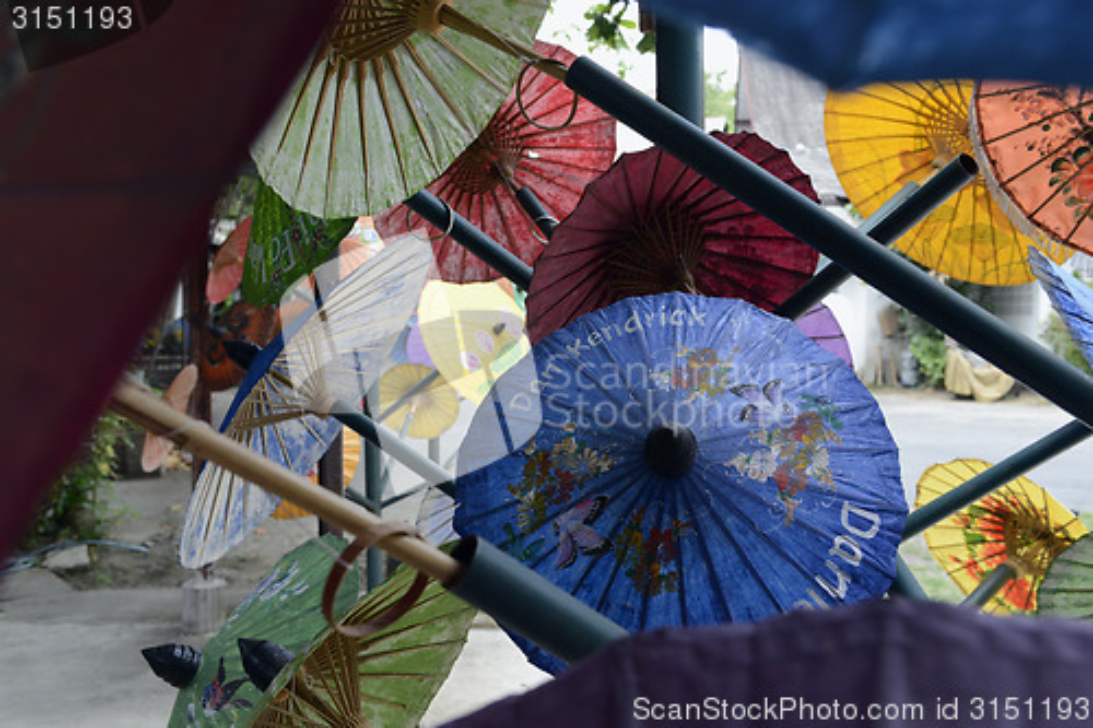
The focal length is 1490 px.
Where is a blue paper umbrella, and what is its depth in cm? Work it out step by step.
Position in the image: (687, 468)
Opposite edges: (464, 442), (901, 490)
Size in the image = √((901 - 464)² + (490 - 442)²) = 440 px
Actual size ≈ 76.7 cm
Depth = focal length · actual size / size in the image = 1490 · 76.7 / 440 = 259.7 cm
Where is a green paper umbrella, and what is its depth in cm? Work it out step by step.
Position in the image: (372, 663)
Opposite edges: (256, 726), (473, 608)
Size in the image = √((473 - 256)² + (726 - 608)²) = 247 px
Actual size ≈ 47.1 cm
Depth = focal length · actual size / size in the image = 1490 · 47.1 / 247 = 284.1 cm
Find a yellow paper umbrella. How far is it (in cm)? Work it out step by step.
Position in the image: (914, 154)
Opposite edges: (853, 92), (1017, 283)
Size in the image = √((1017 - 853)² + (283 - 92)²) = 252 px
Actual size ≈ 59.1 cm
Depth = focal length · actual size / size in the image = 1490 · 59.1 / 252 = 349.4 cm
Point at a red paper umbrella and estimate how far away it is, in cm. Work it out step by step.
Position in the image: (667, 239)
Opposite edges: (536, 267), (816, 200)
Size in the image = √((816 - 536)² + (267 - 200)²) = 288 px
Actual size ≈ 61.2 cm
Depth = focal length · actual size / size in the image = 1490 · 61.2 / 288 = 316.6 cm
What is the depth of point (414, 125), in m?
2.785
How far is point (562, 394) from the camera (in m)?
2.651
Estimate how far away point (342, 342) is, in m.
3.275
